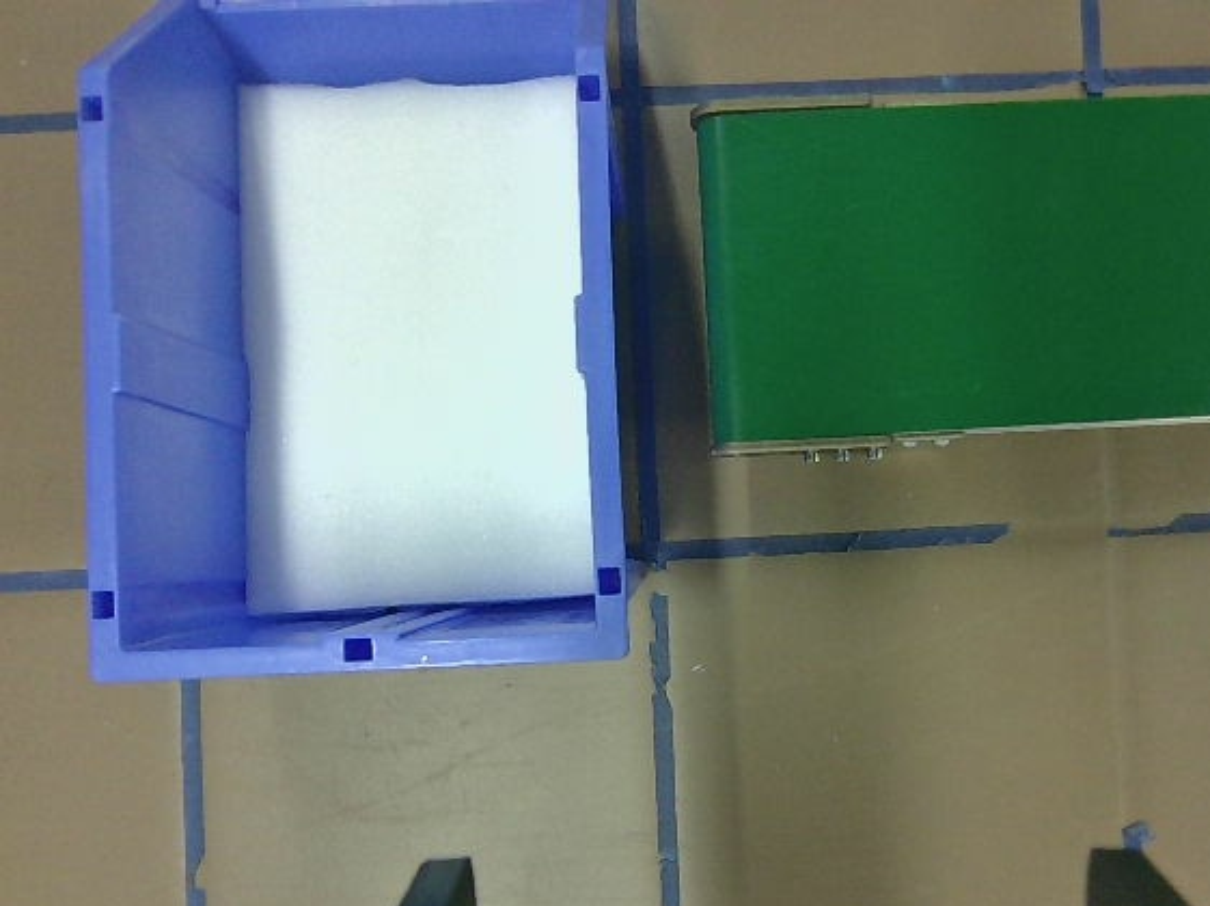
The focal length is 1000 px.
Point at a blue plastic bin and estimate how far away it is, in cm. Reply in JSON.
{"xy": [160, 119], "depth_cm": 44.3}
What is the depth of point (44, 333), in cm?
51.9
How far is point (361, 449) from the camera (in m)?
0.50
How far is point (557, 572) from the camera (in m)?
0.49
